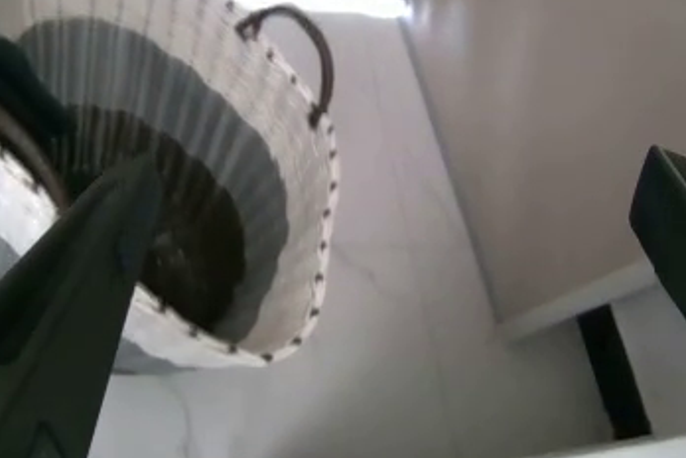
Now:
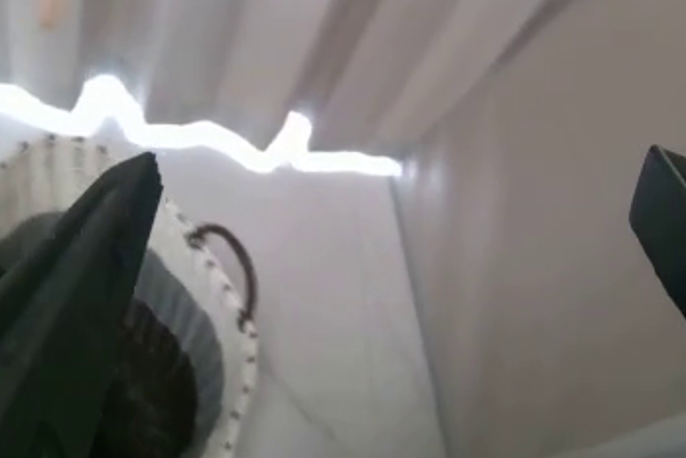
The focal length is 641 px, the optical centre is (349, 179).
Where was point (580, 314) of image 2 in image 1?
[634, 126]
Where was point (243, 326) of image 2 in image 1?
[317, 125]
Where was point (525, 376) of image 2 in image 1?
[572, 199]
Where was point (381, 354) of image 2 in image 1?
[411, 197]
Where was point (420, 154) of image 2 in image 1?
out of view
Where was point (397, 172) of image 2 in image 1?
[407, 15]
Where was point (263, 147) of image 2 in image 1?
out of view
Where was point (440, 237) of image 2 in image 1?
[463, 74]
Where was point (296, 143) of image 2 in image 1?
out of view
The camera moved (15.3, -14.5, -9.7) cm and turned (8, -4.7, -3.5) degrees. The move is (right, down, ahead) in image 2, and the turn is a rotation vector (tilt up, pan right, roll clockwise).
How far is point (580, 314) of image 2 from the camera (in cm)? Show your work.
In image 1: (634, 126)
Lens distortion: small
Corrected for the turn = (634, 126) rotated by (-8, 4.7, 3.5) degrees = (700, 235)
Shift in x = 700 − 580 = 120 px
Pixels from centre = 700 − 349 = 351 px
Depth = (focal length × move right − pixels from centre × move ahead) ÷ shift = (641 × 15.3 − 351 × (-9.7)) ÷ 120 = (9807.3 − (-3404.7)) ÷ 120 = 13212 ÷ 120 = 110.1 cm
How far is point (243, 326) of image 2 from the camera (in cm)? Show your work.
In image 1: (317, 125)
Lens distortion: small
Corrected for the turn = (317, 125) rotated by (-8, 4.7, 3.5) degrees = (370, 214)
Shift in x = 370 − 243 = 127 px
Pixels from centre = 370 − 349 = 21 px
Depth = (focal length × move right − pixels from centre × move ahead) ÷ shift = (641 × 15.3 − 21 × (-9.7)) ÷ 127 = (9807.3 − (-203.7)) ÷ 127 = 10011 ÷ 127 = 78.8 cm
